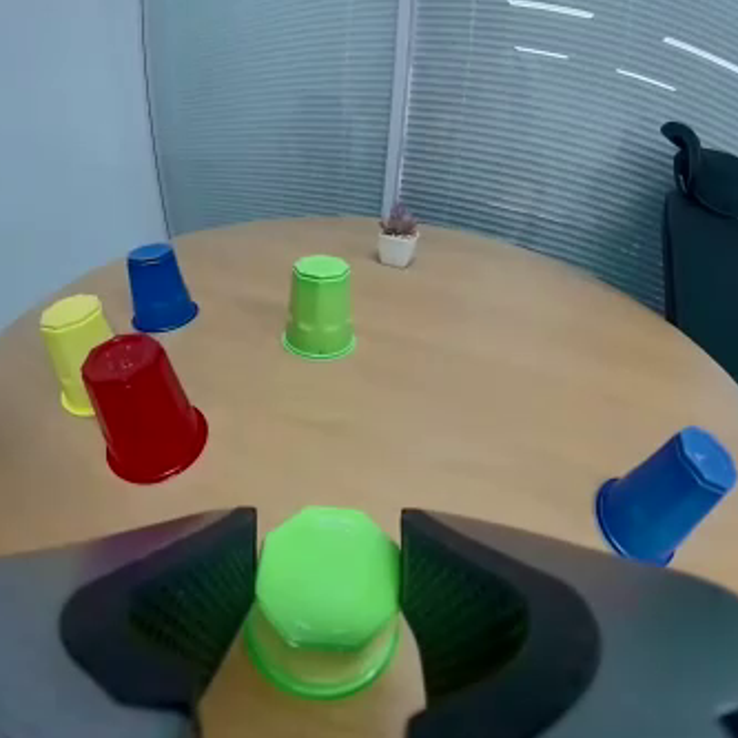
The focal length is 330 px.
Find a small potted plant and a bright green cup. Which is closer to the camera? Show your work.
Small potted plant: at (395, 229), depth ≈ 47.3 cm
Bright green cup: at (322, 306), depth ≈ 28.6 cm
Comparison: 28.6 < 47.3
Closer to the camera: bright green cup
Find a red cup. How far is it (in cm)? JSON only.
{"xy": [154, 433], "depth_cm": 18.9}
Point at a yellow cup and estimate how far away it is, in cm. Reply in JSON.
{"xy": [76, 326], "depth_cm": 21.0}
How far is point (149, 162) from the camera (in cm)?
138.1
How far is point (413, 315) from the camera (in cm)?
38.3
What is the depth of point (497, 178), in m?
0.803
